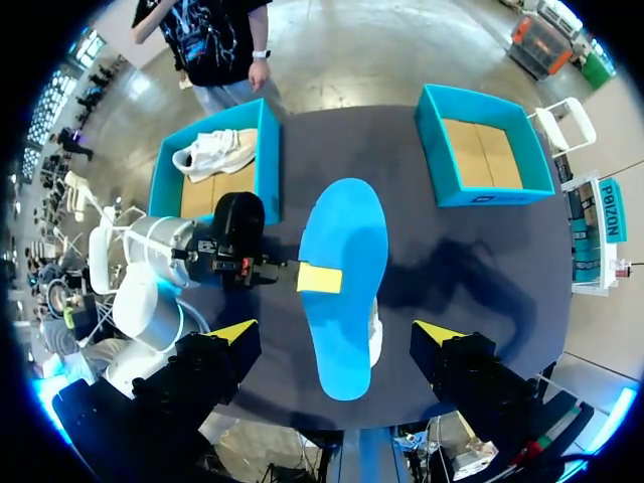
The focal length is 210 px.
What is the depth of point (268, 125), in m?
0.45
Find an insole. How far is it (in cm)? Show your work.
Location: (342, 252)
Edge pixels: (298, 282), (376, 293)
Size in the image = √((376 − 298)² + (293 − 282)²) = 79 px
Actual size ≈ 7.3 cm
Depth = focal length × actual size / size in the image = 210 × 7.3 / 79 = 19.4 cm
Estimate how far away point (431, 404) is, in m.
0.46
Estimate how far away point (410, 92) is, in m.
1.35
